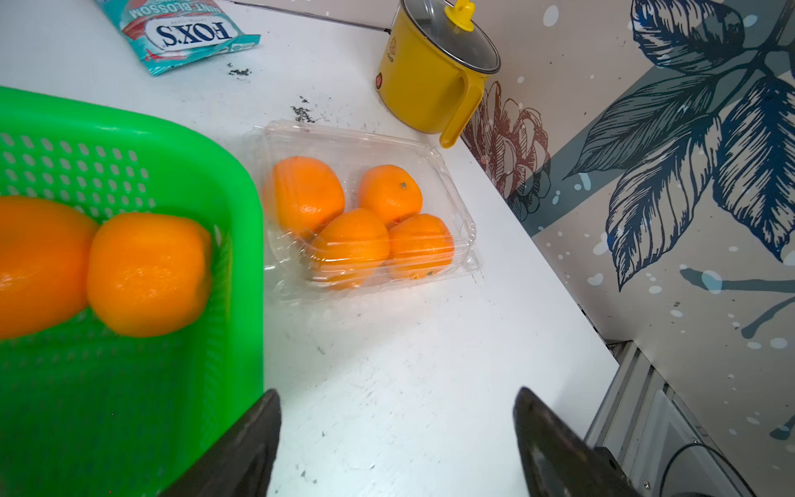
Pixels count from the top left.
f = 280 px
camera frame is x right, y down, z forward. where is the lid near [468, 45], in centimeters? [10.0, -25.5, 38.6]
